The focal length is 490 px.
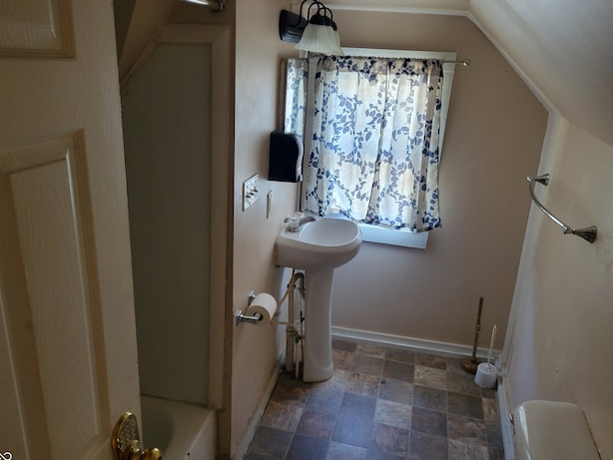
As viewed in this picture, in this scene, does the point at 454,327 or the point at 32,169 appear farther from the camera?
the point at 454,327

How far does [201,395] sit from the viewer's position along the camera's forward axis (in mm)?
2026

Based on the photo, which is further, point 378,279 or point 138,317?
point 378,279

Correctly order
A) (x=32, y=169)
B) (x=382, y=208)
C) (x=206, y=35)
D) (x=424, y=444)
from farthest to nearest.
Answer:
(x=382, y=208) → (x=424, y=444) → (x=206, y=35) → (x=32, y=169)

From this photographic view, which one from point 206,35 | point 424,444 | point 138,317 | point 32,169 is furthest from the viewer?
point 424,444

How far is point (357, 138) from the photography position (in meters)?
2.75

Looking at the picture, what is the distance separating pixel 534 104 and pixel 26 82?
99.0 inches

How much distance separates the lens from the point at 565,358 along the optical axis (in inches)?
63.3

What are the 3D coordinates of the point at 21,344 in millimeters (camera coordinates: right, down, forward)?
(-368, 148, 625)

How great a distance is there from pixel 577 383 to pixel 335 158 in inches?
68.4

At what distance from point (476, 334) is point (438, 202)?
833mm

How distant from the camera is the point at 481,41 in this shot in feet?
8.21

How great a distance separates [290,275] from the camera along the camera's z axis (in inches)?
112

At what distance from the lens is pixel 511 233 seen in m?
2.76

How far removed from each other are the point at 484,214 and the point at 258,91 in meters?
1.54

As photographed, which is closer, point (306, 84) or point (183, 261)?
point (183, 261)

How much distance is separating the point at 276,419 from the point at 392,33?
6.91ft

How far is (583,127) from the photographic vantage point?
1751 millimetres

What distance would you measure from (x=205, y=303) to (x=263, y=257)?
1.41 feet

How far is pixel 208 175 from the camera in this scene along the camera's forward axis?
1.74 m

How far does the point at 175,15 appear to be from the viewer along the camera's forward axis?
5.33ft

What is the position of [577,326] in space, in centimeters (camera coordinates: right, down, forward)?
(86, 31, 155)

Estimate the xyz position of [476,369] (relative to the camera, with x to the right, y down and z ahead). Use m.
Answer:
(1.01, 0.83, 2.89)
